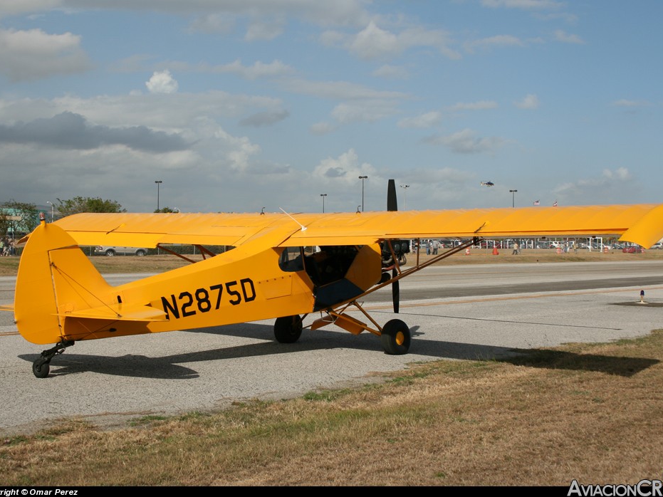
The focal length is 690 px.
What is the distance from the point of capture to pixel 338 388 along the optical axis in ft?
31.6

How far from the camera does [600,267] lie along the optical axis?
162 feet

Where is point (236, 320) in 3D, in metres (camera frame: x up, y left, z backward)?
(-1.17, 1.55, -11.14)

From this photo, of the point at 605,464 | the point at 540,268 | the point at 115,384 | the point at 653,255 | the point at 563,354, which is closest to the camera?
the point at 605,464

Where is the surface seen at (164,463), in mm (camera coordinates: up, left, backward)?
(-1842, 1431, -5875)

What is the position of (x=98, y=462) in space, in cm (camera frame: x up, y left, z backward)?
(-188, 204, -603)

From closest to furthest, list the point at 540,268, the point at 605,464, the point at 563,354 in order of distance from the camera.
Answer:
the point at 605,464 < the point at 563,354 < the point at 540,268

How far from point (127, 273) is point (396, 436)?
3016 cm

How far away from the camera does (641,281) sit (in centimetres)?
3438

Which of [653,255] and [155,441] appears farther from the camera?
[653,255]

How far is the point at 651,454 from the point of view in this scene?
239 inches

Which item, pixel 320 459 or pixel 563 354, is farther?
pixel 563 354

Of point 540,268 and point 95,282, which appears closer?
point 95,282

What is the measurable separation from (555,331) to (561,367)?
5.02m

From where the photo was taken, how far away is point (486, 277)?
1396 inches

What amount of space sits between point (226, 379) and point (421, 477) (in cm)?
509

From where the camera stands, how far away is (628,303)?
2280 cm

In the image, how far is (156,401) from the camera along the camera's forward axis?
338 inches

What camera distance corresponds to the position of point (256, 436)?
22.4 ft

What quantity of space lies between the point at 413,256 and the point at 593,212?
4689cm

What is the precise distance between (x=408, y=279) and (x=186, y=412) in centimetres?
2569

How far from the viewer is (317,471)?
5.65 m

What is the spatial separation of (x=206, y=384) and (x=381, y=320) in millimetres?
7918
